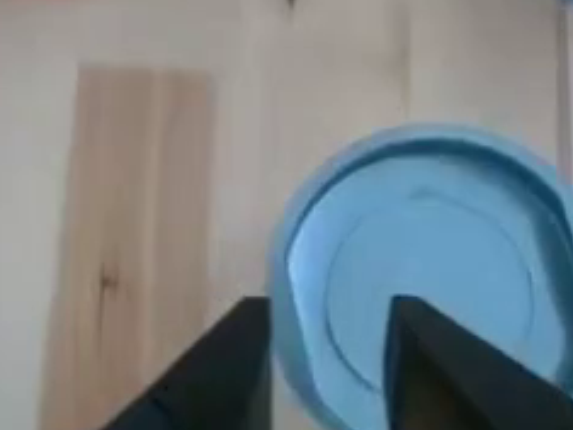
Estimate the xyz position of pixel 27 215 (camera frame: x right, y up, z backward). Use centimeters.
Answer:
(-6.7, 0.0, -20.1)

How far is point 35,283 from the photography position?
0.647 feet

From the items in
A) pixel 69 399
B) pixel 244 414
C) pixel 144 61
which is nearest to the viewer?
pixel 244 414

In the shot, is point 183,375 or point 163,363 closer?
point 183,375

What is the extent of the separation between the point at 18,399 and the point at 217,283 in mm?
56

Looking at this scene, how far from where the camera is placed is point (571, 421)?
7.1cm

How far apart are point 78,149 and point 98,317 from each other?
45mm

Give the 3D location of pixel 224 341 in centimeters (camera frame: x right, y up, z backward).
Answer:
(-0.7, -1.4, -8.7)

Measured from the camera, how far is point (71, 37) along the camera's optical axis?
21.3 centimetres

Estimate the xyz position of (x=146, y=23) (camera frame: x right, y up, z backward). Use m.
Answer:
(-0.039, 0.053, -0.215)

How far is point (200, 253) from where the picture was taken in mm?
200

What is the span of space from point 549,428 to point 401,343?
2.9cm

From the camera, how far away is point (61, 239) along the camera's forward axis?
0.20 m

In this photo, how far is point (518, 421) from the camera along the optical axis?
0.231ft

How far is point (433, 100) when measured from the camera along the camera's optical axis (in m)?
0.21

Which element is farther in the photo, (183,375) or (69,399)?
(69,399)

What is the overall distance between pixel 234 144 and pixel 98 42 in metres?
0.05

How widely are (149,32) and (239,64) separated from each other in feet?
0.09

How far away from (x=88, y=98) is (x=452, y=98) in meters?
0.10

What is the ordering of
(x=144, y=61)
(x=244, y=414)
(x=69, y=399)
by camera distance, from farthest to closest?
(x=144, y=61)
(x=69, y=399)
(x=244, y=414)

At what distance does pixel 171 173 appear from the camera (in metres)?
0.20

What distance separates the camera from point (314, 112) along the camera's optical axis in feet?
0.69
